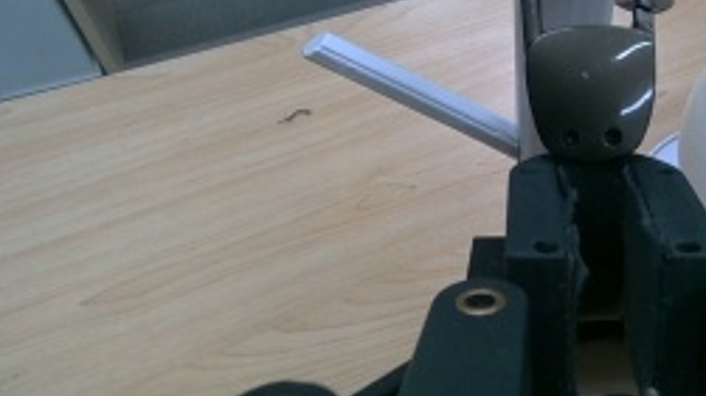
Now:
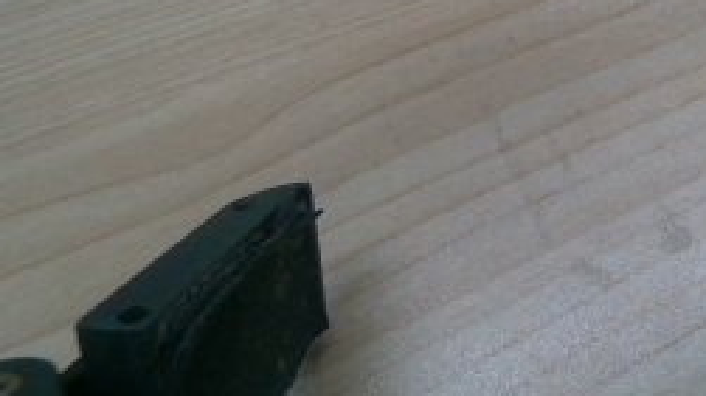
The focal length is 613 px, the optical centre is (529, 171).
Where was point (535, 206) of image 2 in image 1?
out of view
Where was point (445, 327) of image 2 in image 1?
out of view
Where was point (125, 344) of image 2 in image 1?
on the gripper
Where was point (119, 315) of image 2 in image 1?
on the gripper
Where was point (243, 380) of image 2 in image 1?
on the gripper
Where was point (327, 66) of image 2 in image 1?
out of view
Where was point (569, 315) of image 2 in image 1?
out of view
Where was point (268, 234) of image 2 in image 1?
on the gripper
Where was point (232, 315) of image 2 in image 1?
on the gripper
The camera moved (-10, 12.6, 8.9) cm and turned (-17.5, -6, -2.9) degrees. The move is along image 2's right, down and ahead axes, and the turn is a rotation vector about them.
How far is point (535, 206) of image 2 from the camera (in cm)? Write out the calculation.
Match in image 1: out of view, so can't triangulate
Depth ≈ 11.3 cm
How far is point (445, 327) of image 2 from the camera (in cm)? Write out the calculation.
Match in image 1: out of view, so can't triangulate
Depth ≈ 10.4 cm
